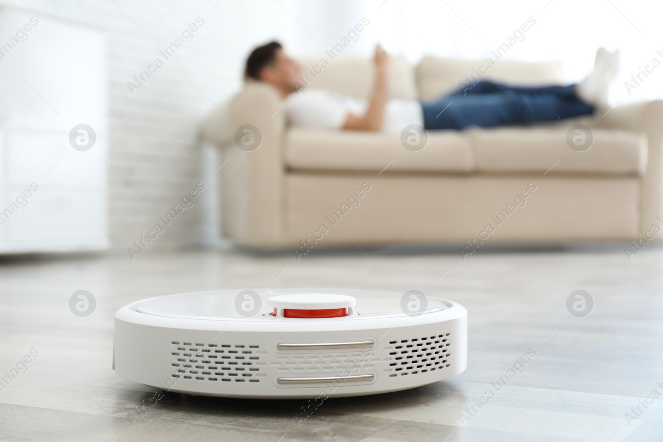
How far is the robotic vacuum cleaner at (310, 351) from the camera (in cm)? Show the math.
Edges: (114, 342), (466, 342)
True size ≈ 30.7 cm
Size in the image = 466 − 114 = 352 px
Focal length ≈ 590 px
Distance from the camera = focal length × true size / size in the image = 590 × 30.7 / 352 = 51.5 cm
